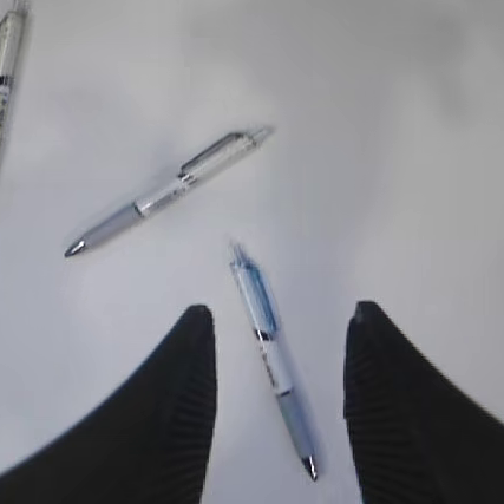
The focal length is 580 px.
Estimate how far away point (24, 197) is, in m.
0.374
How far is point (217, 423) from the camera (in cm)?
35.6
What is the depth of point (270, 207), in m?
0.362
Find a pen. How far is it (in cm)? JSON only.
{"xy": [249, 280], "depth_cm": 35.1}
